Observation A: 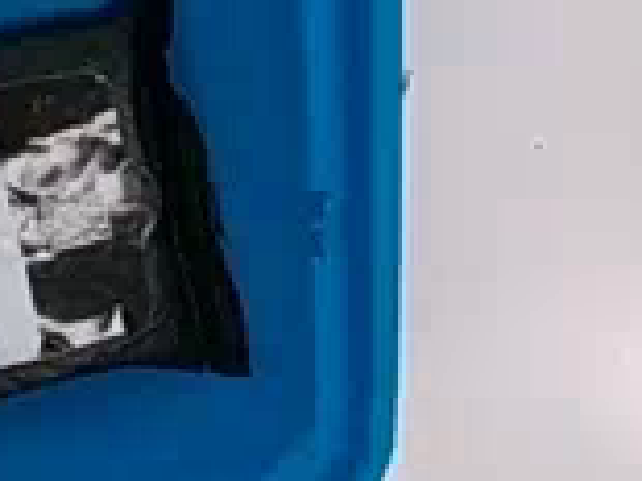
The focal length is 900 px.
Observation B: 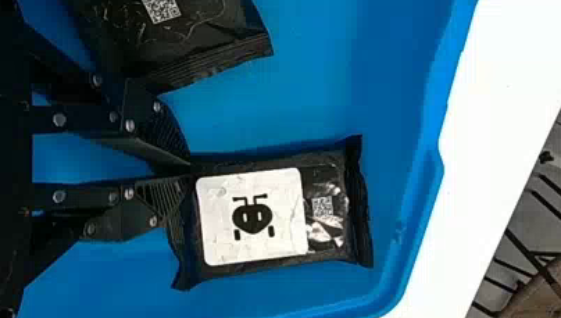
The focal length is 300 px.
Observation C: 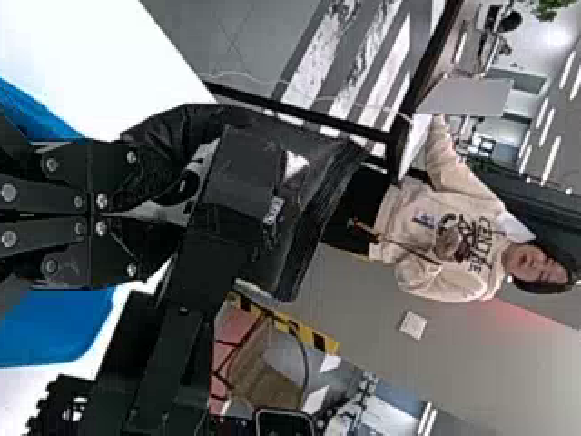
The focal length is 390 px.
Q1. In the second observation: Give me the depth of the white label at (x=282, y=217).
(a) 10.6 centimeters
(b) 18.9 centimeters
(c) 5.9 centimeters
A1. b

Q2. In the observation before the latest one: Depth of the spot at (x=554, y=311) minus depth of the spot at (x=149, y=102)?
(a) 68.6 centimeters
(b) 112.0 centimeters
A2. b

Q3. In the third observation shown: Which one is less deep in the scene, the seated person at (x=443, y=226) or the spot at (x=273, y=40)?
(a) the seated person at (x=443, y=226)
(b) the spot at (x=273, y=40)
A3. a

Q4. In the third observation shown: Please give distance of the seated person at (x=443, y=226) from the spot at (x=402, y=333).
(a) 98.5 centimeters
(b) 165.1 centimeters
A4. a

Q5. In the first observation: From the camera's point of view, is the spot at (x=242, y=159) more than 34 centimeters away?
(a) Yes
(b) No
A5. b

